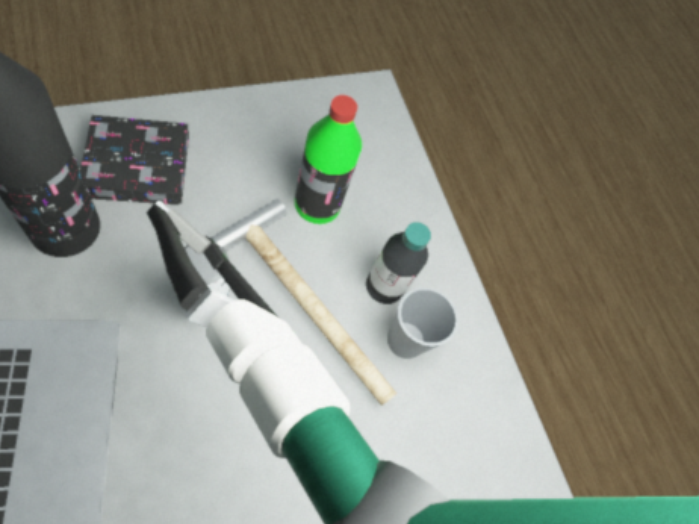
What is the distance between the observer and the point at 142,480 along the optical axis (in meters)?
0.582

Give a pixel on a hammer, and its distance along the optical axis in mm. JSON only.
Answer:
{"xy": [303, 293], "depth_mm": 692}

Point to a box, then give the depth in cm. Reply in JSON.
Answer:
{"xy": [135, 159], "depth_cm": 72.4}

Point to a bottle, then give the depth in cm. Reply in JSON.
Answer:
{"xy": [329, 162], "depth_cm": 64.7}

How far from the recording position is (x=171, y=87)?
174.5 centimetres

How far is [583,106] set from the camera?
6.783 feet

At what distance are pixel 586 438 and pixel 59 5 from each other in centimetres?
209.2

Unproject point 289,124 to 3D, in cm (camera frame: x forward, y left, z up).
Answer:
(83.8, 9.2, 20.6)

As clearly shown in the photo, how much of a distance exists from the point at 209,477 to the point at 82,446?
142mm

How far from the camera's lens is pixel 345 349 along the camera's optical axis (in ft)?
2.205

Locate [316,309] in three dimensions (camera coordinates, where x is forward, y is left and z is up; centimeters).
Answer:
(68.6, 4.2, -6.0)

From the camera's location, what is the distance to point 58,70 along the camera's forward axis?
1.688 metres

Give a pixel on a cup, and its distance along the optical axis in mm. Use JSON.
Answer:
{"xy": [422, 321], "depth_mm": 710}

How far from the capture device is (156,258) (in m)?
0.700

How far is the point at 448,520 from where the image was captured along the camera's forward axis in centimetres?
22.2

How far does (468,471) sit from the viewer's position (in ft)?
2.164
